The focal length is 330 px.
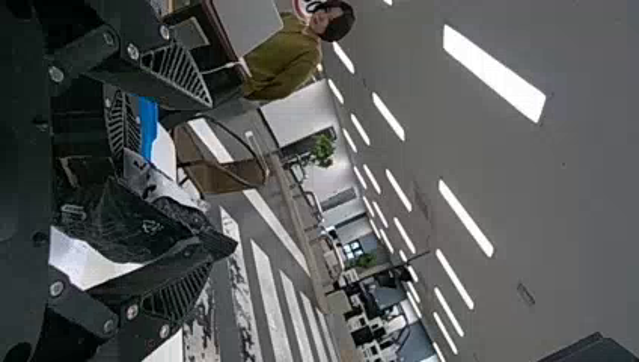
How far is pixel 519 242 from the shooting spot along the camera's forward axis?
140.18 inches

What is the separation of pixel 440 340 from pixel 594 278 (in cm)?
709.0

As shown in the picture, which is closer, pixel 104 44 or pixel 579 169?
pixel 104 44

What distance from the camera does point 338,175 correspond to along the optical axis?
896.9 centimetres

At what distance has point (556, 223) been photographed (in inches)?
110.18

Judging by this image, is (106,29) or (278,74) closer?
(106,29)

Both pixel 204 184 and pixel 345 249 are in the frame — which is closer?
pixel 204 184

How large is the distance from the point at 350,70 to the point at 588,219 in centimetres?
578.5

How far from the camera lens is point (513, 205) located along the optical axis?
3365 millimetres

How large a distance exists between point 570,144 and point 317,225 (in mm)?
6636

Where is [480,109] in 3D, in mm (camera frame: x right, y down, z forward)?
(1544, -698, 3239)

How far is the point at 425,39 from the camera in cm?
378.0

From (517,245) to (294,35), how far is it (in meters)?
3.221

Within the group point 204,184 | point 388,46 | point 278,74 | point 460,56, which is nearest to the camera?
point 204,184

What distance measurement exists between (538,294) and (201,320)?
3531 mm

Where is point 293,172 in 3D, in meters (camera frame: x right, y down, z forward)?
(-0.797, -0.172, 8.312)

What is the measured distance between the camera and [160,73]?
165 millimetres

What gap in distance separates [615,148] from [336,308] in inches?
237.22

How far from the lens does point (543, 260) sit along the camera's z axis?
10.647ft

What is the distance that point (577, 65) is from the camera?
2034 mm

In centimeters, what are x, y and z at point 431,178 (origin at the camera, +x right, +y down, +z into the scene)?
(177.2, -1.3, 541.1)

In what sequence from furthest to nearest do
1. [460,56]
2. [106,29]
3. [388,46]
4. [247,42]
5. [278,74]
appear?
1. [388,46]
2. [460,56]
3. [278,74]
4. [247,42]
5. [106,29]

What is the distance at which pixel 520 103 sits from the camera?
2.572 m
